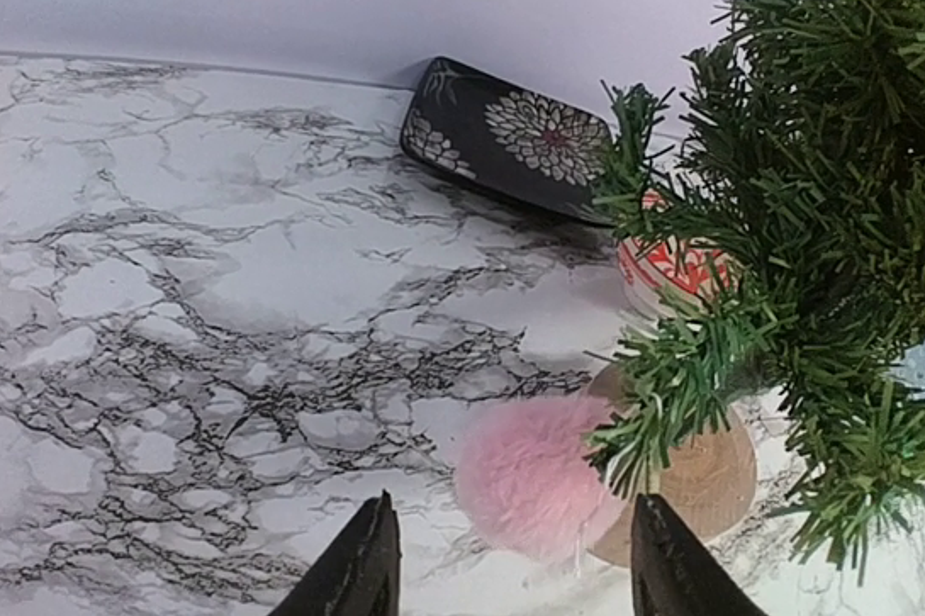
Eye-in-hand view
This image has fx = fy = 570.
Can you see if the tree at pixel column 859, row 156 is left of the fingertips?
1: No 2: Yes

1: No

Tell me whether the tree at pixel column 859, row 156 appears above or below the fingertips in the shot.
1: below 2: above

2: above

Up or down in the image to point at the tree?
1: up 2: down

1: up

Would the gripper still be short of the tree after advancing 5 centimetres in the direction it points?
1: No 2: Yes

2: Yes

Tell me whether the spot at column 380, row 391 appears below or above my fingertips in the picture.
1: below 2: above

2: above

